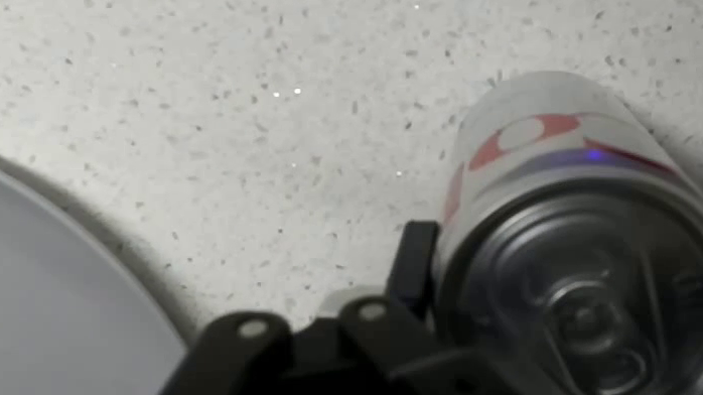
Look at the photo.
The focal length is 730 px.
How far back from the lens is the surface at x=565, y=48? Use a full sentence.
The camera sees the surface at x=565, y=48 at a depth of 212 mm.
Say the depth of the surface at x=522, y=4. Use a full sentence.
From where the picture was taken, the surface at x=522, y=4 is about 212 mm away.
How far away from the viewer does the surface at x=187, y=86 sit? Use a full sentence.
The distance from the camera to the surface at x=187, y=86 is 244 mm.
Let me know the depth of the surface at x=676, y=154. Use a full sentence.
From where the picture was taken, the surface at x=676, y=154 is about 214 mm away.
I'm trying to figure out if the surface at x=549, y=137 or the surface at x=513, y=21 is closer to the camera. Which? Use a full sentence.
When the surface at x=549, y=137 and the surface at x=513, y=21 are compared by distance to the camera, the closer is the surface at x=549, y=137.
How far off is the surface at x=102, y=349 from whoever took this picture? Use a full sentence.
In this image, the depth of the surface at x=102, y=349 is roughly 280 mm.
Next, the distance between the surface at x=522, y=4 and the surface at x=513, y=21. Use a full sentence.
From the surface at x=522, y=4 to the surface at x=513, y=21 it is 6 mm.
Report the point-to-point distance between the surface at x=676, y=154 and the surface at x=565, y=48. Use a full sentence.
Measured in 3D, the distance from the surface at x=676, y=154 to the surface at x=565, y=48 is 47 mm.
